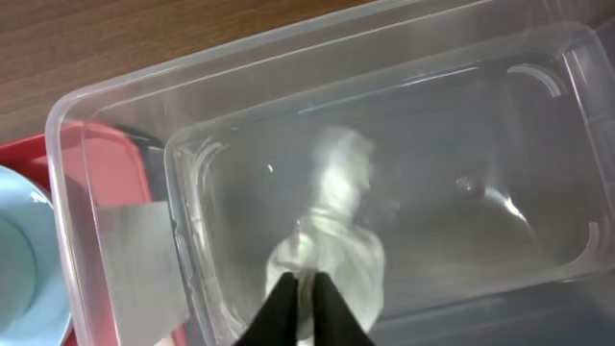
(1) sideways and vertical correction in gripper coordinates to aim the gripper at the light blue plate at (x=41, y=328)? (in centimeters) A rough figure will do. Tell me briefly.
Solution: Move 20 centimeters left and 14 centimeters down.
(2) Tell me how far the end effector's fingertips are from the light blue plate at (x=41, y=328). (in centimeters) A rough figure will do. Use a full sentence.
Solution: Right now, the light blue plate at (x=41, y=328) is 26 centimeters from the gripper tips.
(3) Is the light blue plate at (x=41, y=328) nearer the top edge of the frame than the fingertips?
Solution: No.
